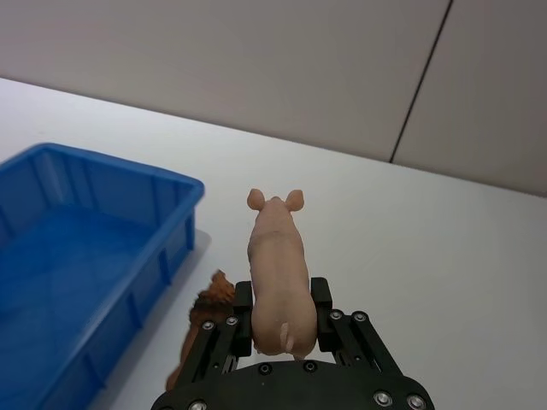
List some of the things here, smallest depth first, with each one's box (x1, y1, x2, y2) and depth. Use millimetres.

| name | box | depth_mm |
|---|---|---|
| brown toy animal | [247, 189, 317, 359] | 130 |
| brown toy animal | [166, 270, 235, 391] | 225 |
| blue plastic bin | [0, 144, 204, 410] | 328 |

